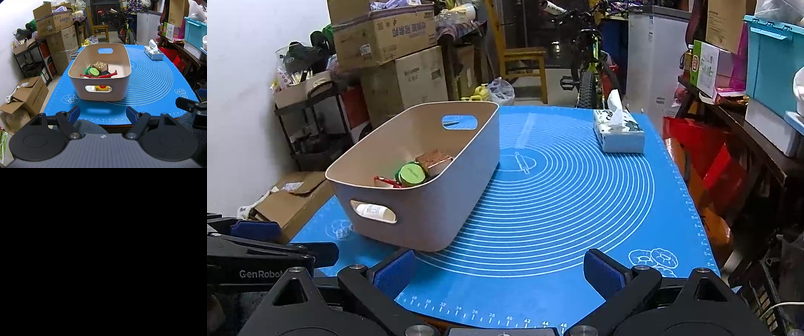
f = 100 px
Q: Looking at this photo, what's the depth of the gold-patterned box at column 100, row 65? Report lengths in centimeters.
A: 44.9 cm
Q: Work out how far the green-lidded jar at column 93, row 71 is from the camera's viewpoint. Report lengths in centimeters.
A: 43.0 cm
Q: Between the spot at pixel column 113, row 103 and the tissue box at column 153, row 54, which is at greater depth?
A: the tissue box at column 153, row 54
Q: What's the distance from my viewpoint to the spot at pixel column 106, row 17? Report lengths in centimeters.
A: 266.6 cm
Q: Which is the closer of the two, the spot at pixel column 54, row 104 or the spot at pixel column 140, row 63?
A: the spot at pixel column 54, row 104
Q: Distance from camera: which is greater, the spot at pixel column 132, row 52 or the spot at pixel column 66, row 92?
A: the spot at pixel column 132, row 52
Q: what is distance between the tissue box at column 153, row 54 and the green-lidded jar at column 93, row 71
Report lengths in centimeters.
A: 38.9 cm
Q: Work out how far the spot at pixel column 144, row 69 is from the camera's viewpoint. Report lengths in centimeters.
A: 47.7 cm
